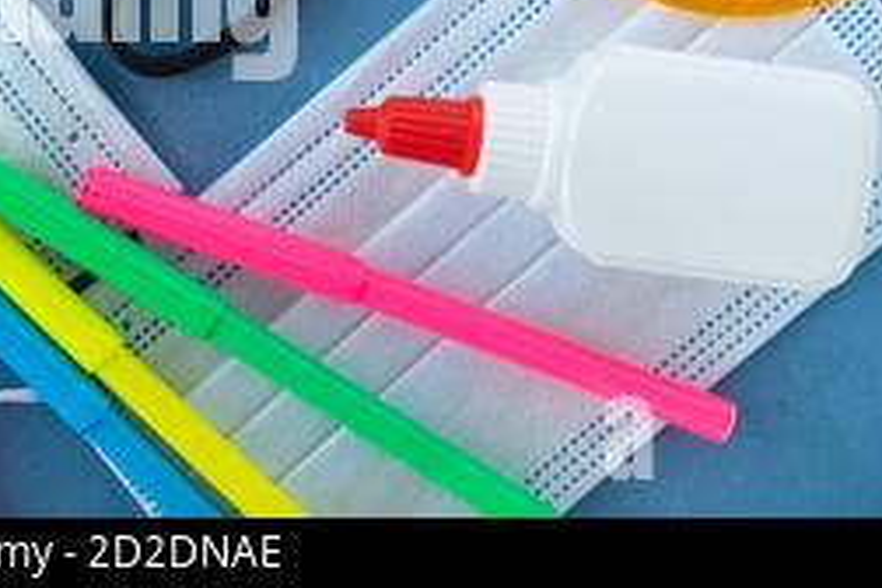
Along the camera's viewing axis, the green highlighter marker at (236, 337) is 596 mm out.
The straight-line distance between pixel (614, 386) and the green highlighter marker at (236, 337) is 80 mm.
The z-distance from the camera to the white glue bottle is 575 mm.
The distance between the lens and the pink highlighter marker at (393, 295) is 595 mm.
The distance from the camera to pixel (652, 127) is 574 mm.
